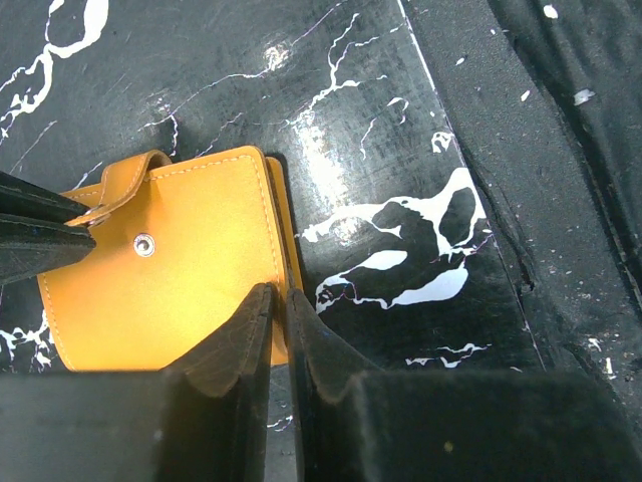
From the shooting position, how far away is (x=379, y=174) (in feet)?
0.487

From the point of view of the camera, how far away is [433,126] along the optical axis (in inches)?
5.60

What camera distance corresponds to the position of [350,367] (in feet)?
0.266

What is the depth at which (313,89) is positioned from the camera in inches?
5.91

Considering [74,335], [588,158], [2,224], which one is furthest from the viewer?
[74,335]

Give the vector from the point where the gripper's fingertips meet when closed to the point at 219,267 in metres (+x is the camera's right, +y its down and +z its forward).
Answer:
(-0.021, -0.010, 0.002)

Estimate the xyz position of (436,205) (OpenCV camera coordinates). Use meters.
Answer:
(0.037, -0.012, 0.145)

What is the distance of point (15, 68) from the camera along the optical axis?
18.1 centimetres

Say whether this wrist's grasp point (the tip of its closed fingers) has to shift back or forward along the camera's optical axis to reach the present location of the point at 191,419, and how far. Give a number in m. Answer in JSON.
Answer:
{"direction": "back", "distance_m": 0.107}

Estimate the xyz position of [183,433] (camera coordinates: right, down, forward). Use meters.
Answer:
(-0.013, 0.019, 0.041)

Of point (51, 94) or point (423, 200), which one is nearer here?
point (423, 200)

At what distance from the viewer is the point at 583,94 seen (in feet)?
0.442

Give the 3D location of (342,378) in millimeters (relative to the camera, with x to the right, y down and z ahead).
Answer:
(4, 23, 74)

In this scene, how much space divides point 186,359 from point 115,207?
84 mm

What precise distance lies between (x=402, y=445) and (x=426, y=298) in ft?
0.403

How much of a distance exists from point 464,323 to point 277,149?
0.088 m

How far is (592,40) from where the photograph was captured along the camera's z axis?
0.434ft

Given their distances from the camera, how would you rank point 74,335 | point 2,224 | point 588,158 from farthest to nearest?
point 74,335, point 588,158, point 2,224

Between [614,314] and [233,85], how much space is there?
0.148 m

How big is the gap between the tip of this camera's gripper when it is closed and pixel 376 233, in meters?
0.040

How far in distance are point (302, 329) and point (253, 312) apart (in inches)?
0.68

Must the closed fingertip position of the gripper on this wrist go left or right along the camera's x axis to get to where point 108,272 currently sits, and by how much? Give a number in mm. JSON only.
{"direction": "left", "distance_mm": 66}

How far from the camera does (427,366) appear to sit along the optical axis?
15.3 centimetres

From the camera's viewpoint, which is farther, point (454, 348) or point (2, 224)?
point (454, 348)

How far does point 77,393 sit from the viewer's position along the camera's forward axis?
0.031 meters
